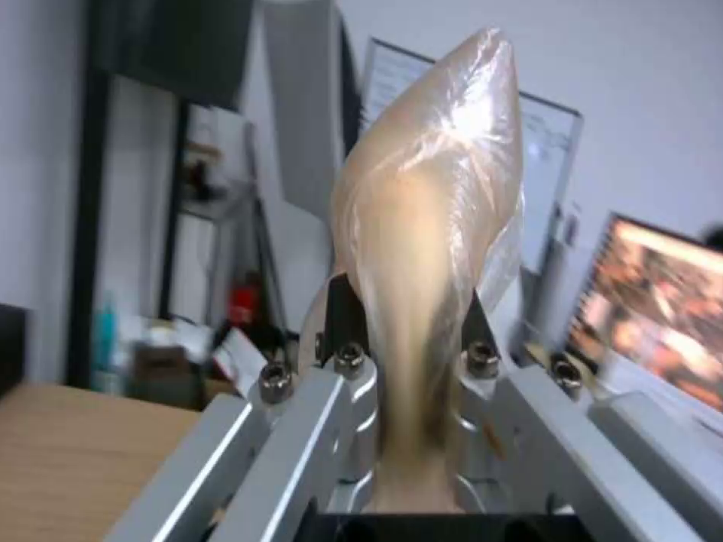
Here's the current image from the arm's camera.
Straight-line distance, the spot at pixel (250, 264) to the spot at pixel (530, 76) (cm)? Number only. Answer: 235.4
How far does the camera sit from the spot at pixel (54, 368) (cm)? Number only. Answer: 83.3
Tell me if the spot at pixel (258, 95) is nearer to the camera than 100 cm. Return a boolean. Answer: false
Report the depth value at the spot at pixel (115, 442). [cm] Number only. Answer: 57.2
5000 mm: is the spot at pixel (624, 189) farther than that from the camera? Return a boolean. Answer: false
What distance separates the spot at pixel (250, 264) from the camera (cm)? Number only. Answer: 285.7
